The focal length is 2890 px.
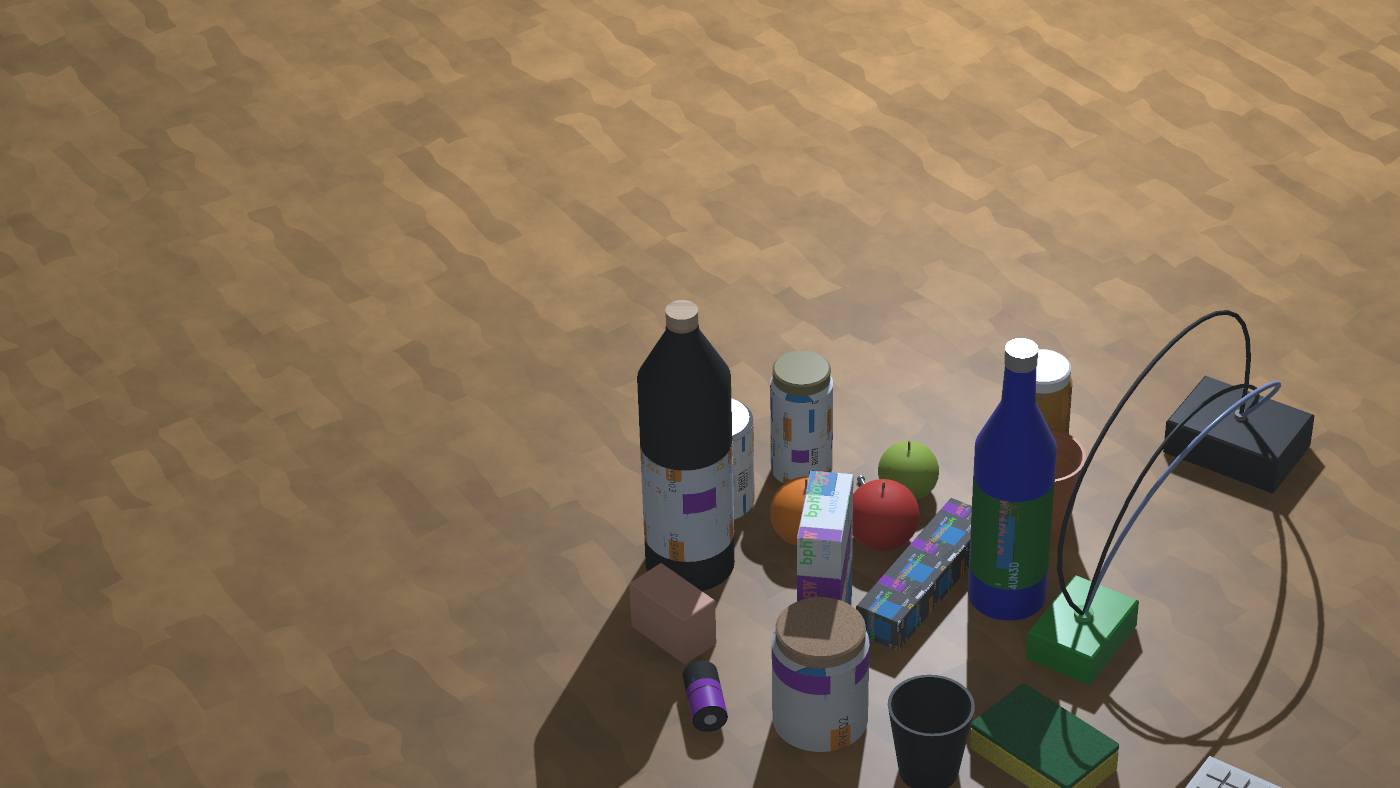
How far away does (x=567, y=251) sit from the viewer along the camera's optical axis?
10.708ft

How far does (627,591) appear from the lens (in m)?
2.819

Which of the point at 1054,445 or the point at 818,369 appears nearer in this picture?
the point at 1054,445

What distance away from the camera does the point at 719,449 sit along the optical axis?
2.721 m

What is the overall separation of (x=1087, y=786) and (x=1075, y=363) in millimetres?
630

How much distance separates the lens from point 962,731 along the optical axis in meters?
2.554

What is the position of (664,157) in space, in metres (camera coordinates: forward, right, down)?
(3.407, -0.042, -0.278)

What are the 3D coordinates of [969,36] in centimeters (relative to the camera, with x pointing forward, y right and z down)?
(360.2, 33.5, -44.5)

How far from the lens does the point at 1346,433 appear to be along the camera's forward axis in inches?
117.42

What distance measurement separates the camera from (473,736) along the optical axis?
8.759 feet

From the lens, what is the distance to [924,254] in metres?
3.244

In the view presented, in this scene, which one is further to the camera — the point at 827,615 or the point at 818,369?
the point at 818,369

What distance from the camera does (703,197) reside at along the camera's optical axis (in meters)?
3.341

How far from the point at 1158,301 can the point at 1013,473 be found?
0.576 m

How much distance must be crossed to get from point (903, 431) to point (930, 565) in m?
0.252

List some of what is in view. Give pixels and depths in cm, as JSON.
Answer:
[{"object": "jar", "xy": [820, 674], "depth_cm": 257.7}, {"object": "sponge", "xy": [1043, 742], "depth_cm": 260.2}]

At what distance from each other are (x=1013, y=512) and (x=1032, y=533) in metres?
0.035

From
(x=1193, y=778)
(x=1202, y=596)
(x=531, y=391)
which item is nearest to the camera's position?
(x=1193, y=778)
